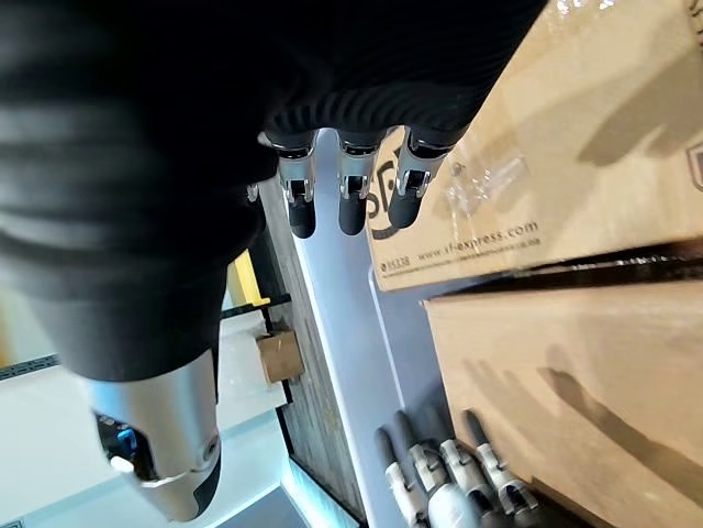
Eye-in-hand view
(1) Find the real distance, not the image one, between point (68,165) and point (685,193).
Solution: 9.1 inches
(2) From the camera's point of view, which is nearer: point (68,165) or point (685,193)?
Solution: Point (68,165)
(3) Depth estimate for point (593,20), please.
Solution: 6.9 inches
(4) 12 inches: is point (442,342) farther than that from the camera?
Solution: Yes
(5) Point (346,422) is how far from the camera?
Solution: 16.9 inches
